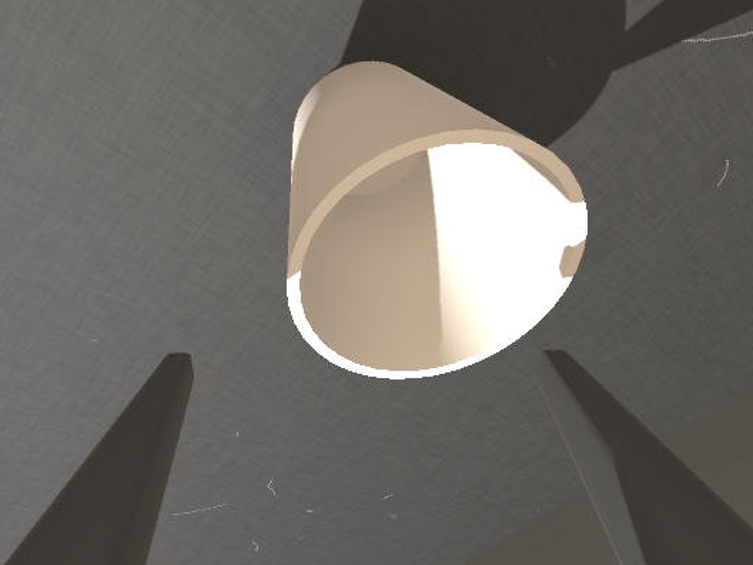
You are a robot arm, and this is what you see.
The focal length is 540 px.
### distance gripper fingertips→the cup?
0.084 m

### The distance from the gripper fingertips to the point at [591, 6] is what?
0.153 m

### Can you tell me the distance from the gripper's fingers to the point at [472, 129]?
0.055 m

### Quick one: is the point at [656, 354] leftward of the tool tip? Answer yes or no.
No

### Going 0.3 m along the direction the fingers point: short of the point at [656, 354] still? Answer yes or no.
No

